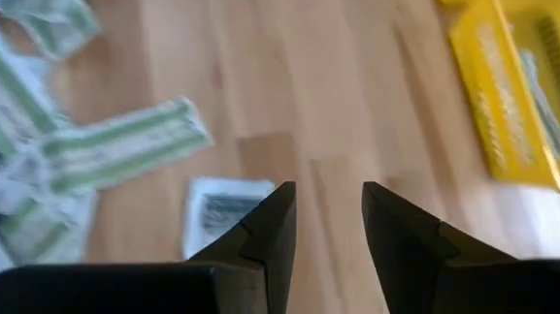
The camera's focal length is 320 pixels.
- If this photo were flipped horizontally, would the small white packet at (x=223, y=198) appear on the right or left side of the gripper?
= right
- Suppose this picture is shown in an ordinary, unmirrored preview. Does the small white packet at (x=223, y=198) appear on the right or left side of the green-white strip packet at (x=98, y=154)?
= right
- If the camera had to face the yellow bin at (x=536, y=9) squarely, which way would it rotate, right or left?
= right
